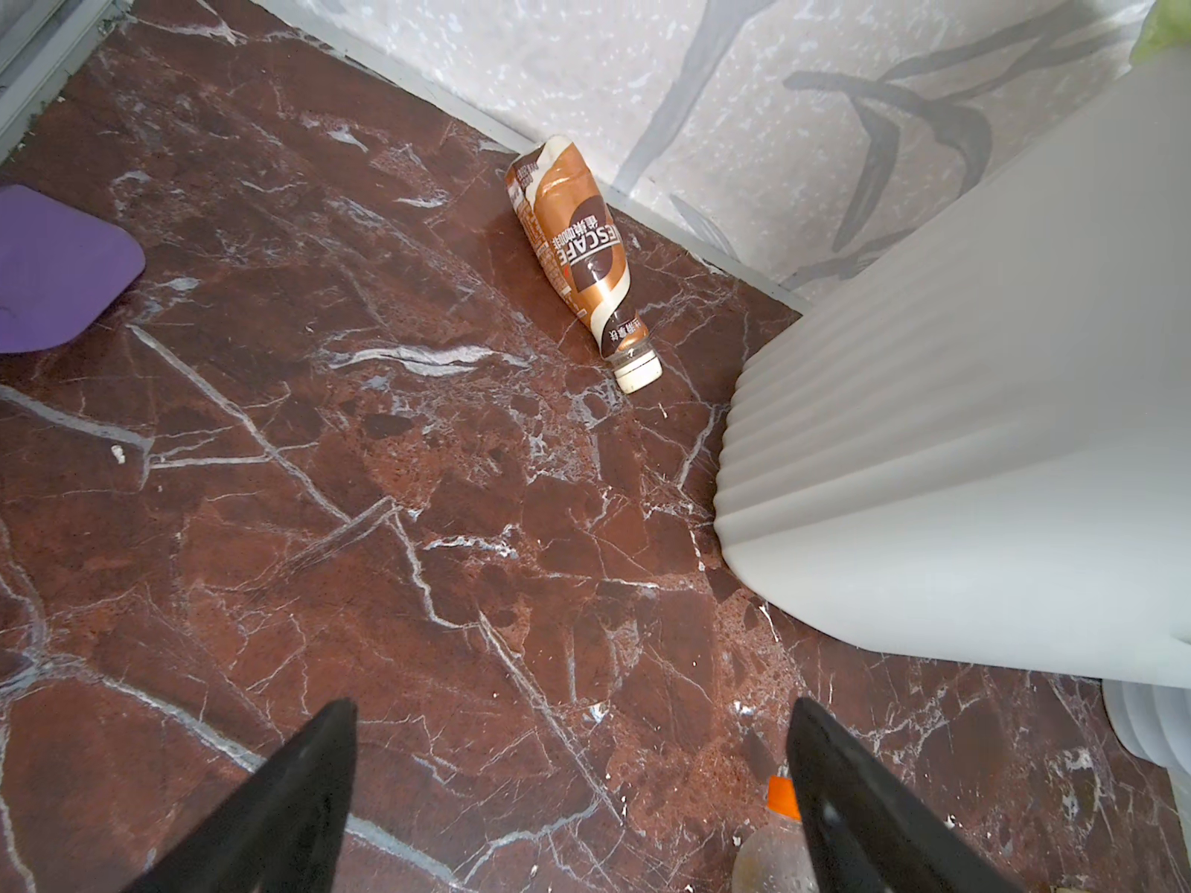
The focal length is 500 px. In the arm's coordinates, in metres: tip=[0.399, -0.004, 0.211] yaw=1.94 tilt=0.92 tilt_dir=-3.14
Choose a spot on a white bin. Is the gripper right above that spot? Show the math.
White bin: pixel (1003, 478)
Going straight down, the gripper lands at: (404, 683)
Offset right in the picture ≈ 0.184 m
Offset up in the picture ≈ 0.070 m
Picture right, in the arm's axes = (cos(yaw), sin(yaw)) = (cos(1.94), sin(1.94)) = (-0.361, 0.933)
Picture up, in the arm's axes = (-sin(yaw), cos(yaw)) = (-0.933, -0.361)
Move = offset right × picture right + offset up × picture up = 0.184 × (-0.361, 0.933) + 0.070 × (-0.933, -0.361) = (-0.132, 0.146) m
Goal = tip + move = (0.399, -0.004) + (-0.132, 0.146) = (0.267, 0.142) m
Distance to move = √((-0.132)² + 0.146²) = 0.197 m
Lined up (within 0.02 m)? 0.197 ≥ 0.02, so no
